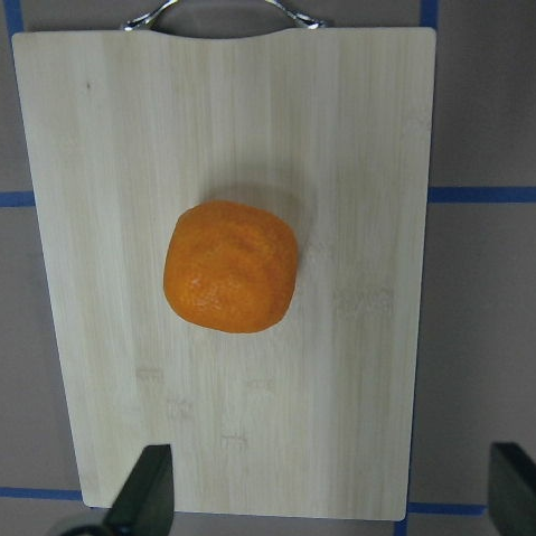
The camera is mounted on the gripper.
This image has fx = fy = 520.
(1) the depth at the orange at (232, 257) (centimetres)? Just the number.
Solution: 27.0
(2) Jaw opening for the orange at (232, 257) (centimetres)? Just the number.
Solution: 7.0
